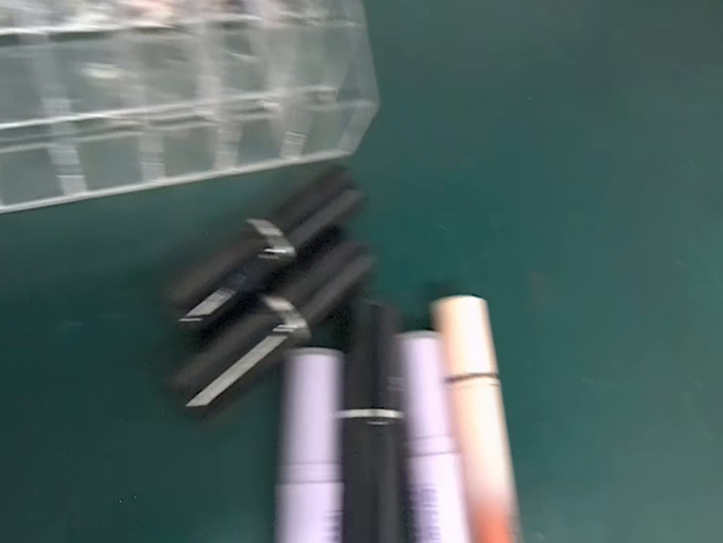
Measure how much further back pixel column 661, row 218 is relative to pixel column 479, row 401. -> Around 65mm deeper.
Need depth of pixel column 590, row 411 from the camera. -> About 248mm.
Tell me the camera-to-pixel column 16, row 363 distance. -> Roughly 206mm.
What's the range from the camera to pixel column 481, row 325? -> Depth: 231mm.
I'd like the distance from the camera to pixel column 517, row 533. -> About 226mm.
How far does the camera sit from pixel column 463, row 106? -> 276mm from the camera.
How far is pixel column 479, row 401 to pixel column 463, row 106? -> It comes to 124mm.
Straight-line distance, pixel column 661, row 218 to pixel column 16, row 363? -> They're about 262mm apart.
